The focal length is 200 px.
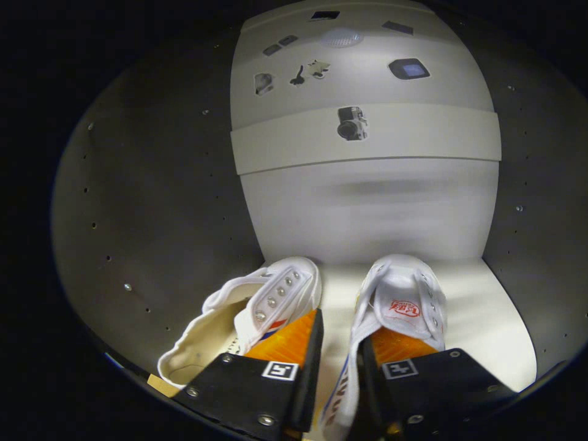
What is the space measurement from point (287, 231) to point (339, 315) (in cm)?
14.3

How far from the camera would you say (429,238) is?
20.1 cm

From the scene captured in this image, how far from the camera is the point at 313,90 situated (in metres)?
0.19

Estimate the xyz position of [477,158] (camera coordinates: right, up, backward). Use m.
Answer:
(0.192, 0.083, -0.139)

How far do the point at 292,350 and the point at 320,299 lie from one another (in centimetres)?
13.4

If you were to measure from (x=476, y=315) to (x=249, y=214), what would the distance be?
0.32m

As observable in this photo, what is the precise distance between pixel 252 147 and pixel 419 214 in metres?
0.23

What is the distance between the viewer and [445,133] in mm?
147

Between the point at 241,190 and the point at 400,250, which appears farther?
the point at 241,190

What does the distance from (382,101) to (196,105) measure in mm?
213

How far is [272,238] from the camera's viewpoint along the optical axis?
29.1cm

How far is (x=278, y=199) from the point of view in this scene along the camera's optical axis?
0.26 meters

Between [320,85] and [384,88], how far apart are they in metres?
0.07

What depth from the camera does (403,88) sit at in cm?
14.8

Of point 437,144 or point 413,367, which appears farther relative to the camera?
point 437,144

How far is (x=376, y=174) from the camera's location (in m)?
0.20

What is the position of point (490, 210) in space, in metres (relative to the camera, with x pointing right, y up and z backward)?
(0.228, 0.018, -0.152)

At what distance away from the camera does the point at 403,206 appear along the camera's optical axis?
20.0cm

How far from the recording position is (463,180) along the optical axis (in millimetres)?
157

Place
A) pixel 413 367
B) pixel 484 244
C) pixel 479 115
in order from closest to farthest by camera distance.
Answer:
pixel 413 367, pixel 479 115, pixel 484 244

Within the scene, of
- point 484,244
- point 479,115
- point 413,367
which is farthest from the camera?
point 484,244

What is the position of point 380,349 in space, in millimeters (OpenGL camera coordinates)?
(41, -78, -77)
